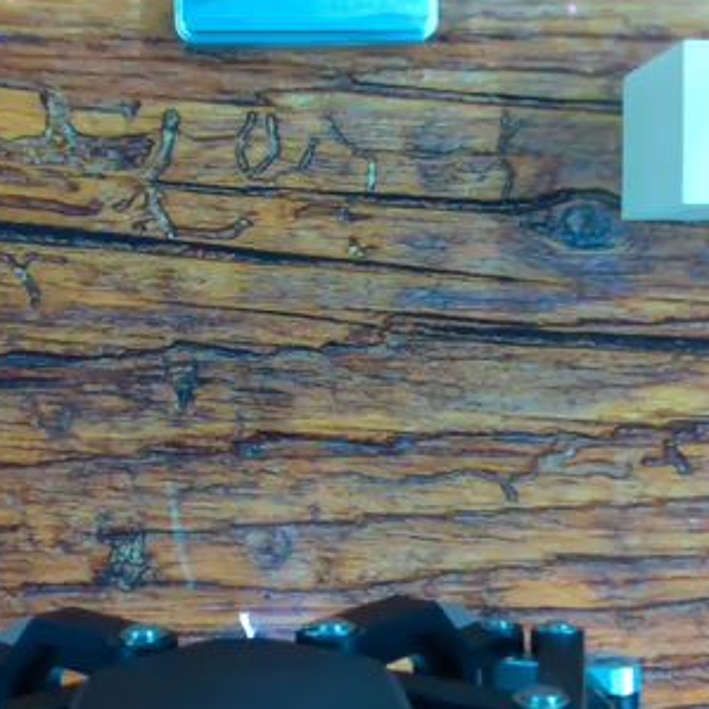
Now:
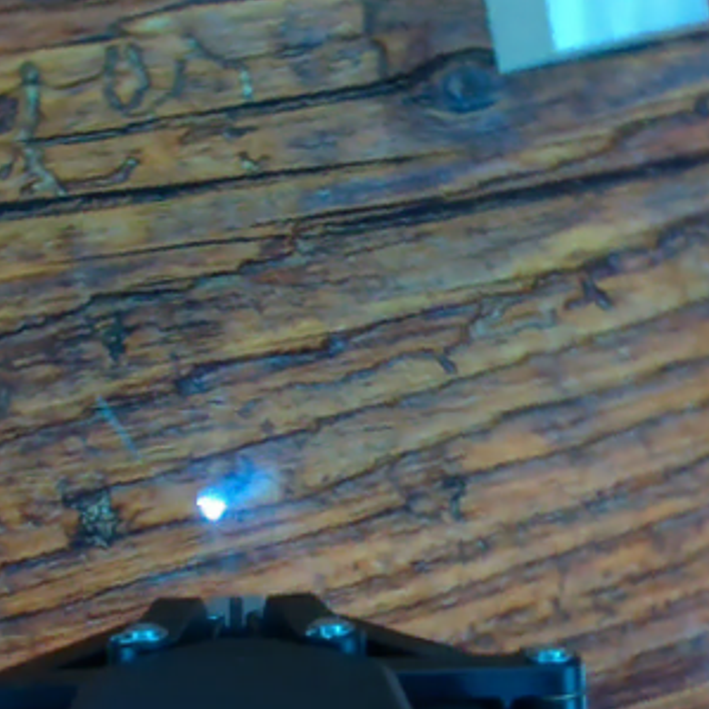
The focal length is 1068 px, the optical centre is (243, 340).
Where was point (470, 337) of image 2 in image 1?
[538, 470]
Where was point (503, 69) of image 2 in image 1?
[626, 216]
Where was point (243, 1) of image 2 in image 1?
[387, 97]
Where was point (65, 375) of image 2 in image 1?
[130, 411]
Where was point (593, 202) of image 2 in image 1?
[690, 365]
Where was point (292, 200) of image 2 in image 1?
[390, 293]
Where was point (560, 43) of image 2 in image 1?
[687, 200]
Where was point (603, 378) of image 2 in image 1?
[666, 544]
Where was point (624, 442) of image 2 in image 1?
[676, 615]
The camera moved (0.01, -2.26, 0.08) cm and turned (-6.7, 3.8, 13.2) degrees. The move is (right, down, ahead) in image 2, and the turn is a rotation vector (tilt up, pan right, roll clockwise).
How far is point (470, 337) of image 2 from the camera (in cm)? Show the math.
Match in image 1: (538, 470)
Lens distortion: small
Corrected for the turn = (538, 470) rotated by (6.7, -3.8, -13.2) degrees = (470, 283)
Parallax in y = 283 - 337 = -54 px
Pixels from centre = 283 - 340 = -57 px
Depth = (focal length * move down - pixels from centre * move ahead) / parallax = (1068 * (-2.26) - (-57) * 0.08) / (-54) = (-2413.68 - (-4.56)) / (-54) = -2409.12 / (-54) = 44.6 cm
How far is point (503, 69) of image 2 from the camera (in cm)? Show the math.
Match in image 1: (626, 216)
Lens distortion: small
Corrected for the turn = (626, 216) rotated by (6.7, -3.8, -13.2) degrees = (504, 15)
Parallax in y = 15 - 69 = -54 px
Pixels from centre = 15 - 340 = -325 px
Depth = (focal length * move down - pixels from centre * move ahead) / parallax = (1068 * (-2.26) - (-325) * 0.08) / (-54) = (-2413.68 - (-26)) / (-54) = -2387.68 / (-54) = 44.2 cm
